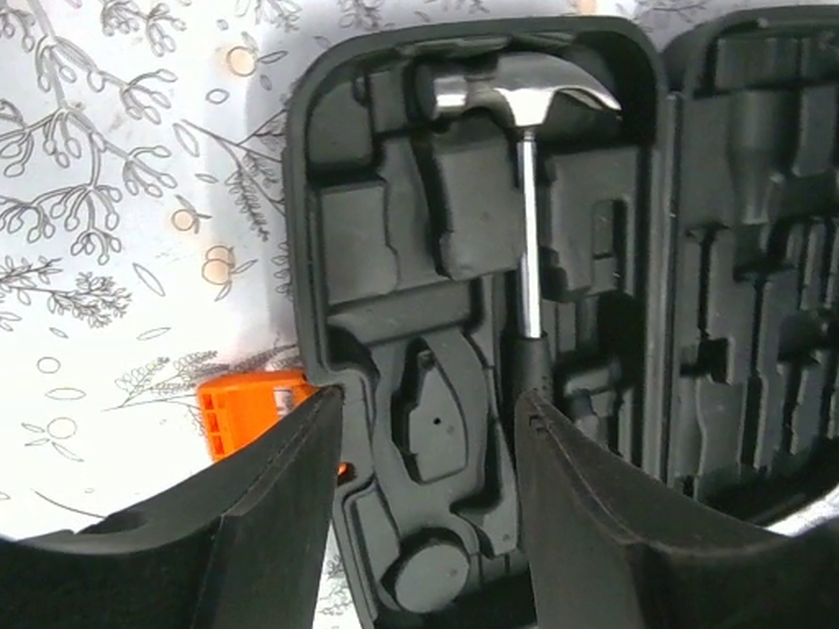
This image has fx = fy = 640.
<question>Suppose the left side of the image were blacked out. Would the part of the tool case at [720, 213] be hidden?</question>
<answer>no</answer>
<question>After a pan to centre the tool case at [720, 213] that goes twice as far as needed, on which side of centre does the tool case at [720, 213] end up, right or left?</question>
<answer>left</answer>
